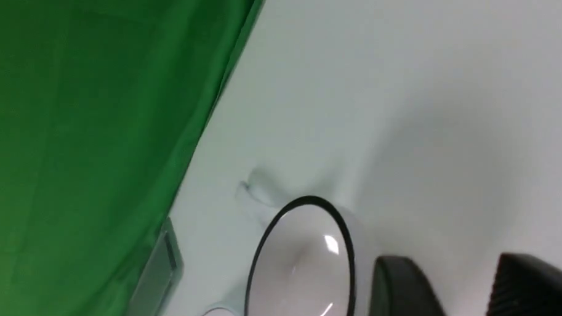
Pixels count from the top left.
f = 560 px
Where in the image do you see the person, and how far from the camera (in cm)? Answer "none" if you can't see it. none
Does the photo show a black-rimmed bowl? yep
is point (374, 81) more distant from the lens than point (185, 133) nope
